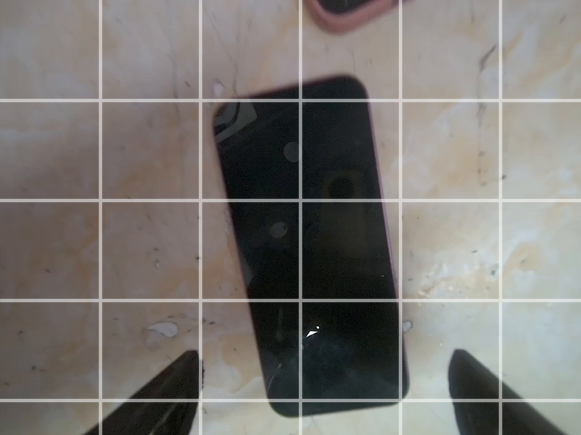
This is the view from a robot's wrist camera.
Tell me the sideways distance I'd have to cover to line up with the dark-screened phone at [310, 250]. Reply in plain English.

0.2 inches to the left to line up with the dark-screened phone at [310, 250].

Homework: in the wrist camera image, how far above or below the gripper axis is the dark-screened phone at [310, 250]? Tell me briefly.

Looks like 0.8 inches up.

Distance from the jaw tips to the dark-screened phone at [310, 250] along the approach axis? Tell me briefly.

1.8 inches ahead.

